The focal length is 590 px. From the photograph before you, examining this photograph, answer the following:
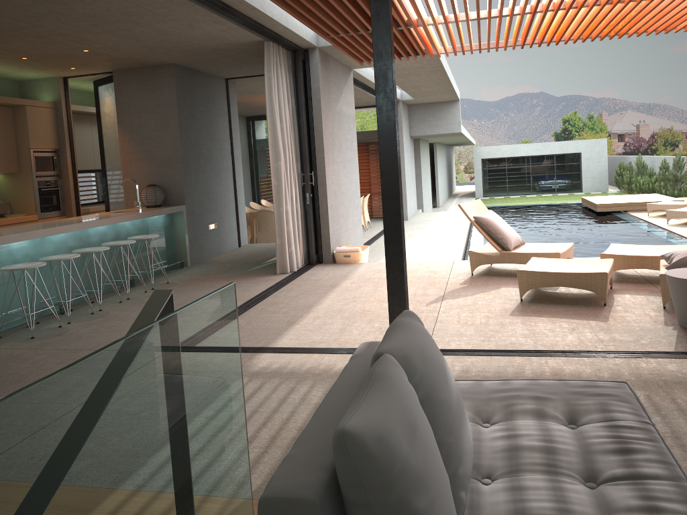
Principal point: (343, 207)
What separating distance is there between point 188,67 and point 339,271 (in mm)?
3938

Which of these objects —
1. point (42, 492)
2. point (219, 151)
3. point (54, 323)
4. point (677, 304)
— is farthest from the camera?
point (219, 151)

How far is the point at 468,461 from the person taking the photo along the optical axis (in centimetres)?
167

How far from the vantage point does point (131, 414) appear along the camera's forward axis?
55.9 inches

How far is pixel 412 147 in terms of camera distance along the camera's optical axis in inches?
714

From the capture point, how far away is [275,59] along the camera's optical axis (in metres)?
7.51

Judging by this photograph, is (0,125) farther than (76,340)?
Yes

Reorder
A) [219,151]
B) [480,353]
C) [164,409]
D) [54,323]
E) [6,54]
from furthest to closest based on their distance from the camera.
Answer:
[219,151], [6,54], [54,323], [480,353], [164,409]

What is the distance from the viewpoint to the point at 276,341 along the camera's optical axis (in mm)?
4719

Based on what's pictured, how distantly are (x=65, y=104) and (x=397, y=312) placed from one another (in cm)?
727

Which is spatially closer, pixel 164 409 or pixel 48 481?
pixel 48 481

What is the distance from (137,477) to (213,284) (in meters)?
5.85

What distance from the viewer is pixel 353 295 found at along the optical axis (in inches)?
244

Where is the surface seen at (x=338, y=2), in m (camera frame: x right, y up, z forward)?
(-0.05, 1.84, 5.31)

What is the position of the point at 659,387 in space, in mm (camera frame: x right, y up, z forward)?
(1758, -1004, 3302)

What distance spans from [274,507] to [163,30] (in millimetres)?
6282

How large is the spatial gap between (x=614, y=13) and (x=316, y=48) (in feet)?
12.0

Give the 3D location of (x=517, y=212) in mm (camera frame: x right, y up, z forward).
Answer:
(4895, -126, 16671)

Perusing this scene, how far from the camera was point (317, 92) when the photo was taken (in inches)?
318

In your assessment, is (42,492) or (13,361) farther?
(13,361)

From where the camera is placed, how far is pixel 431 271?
719cm

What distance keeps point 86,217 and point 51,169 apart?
2172mm

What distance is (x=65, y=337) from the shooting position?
5179 millimetres
